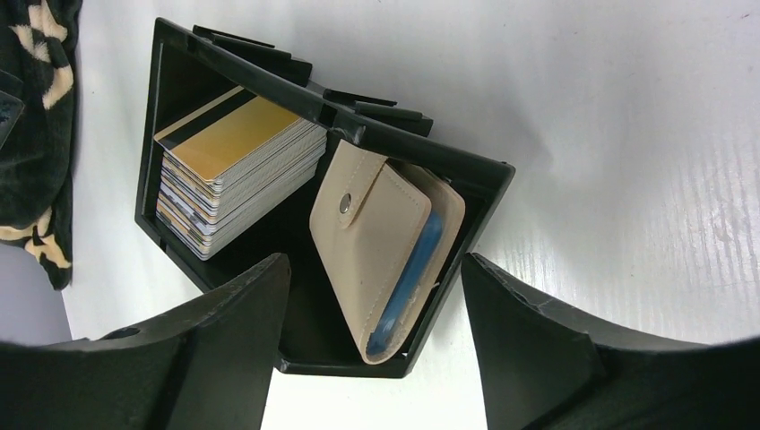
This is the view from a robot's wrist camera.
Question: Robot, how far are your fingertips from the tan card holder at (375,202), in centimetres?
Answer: roughly 3 centimetres

